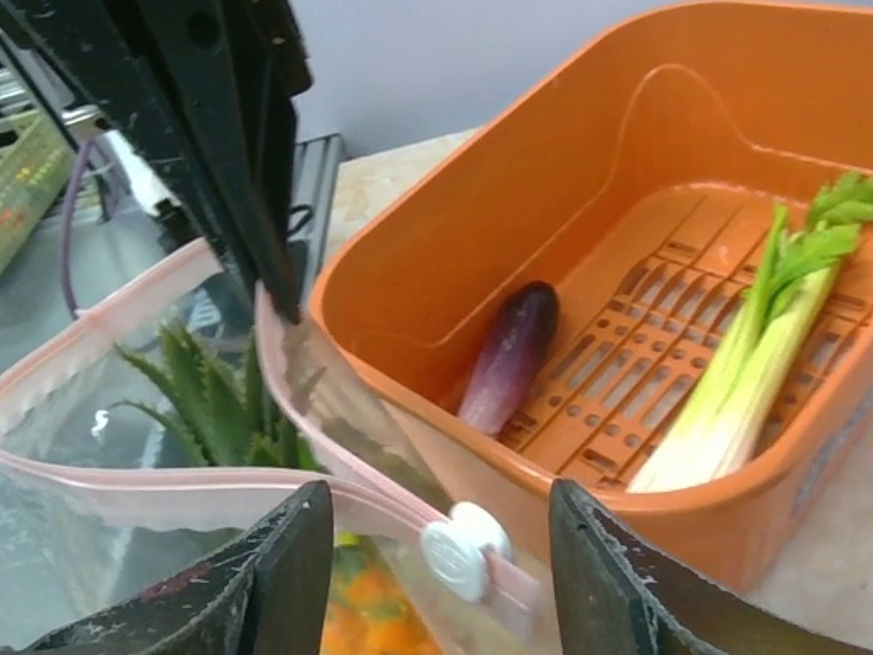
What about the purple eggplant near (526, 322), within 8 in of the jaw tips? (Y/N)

N.

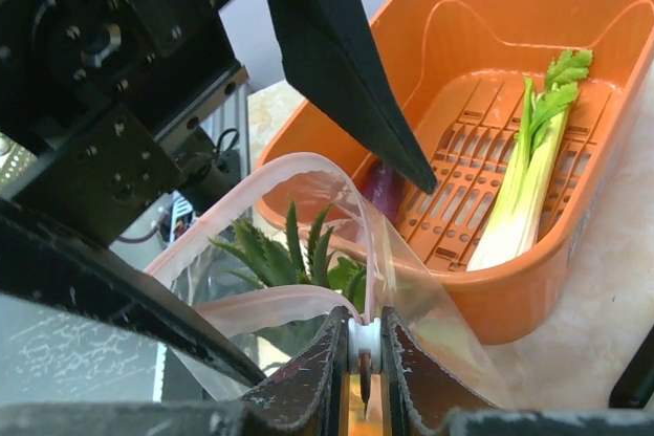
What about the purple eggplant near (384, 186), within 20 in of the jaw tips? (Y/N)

Y.

